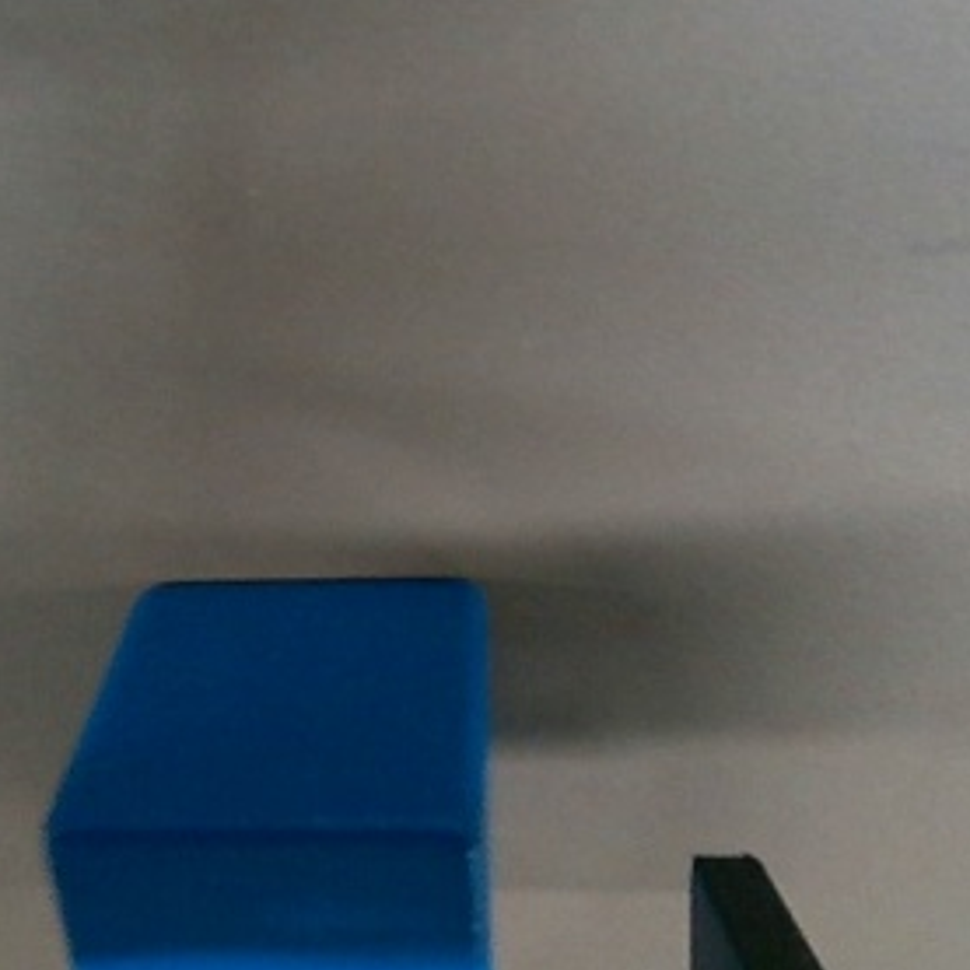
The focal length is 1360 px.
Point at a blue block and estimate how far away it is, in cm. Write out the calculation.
Position in the image: (271, 803)
Endpoints: (50, 856), (481, 856)
Span in pixels = 481 - 50 = 431 px
Actual span: about 4.8 cm
Distance = focal length * actual span / span in pixels = 1360 * 4.8 / 431 = 15.1 cm
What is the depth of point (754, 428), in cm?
17.4
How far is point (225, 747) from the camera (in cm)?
16.0
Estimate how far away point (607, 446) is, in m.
0.177
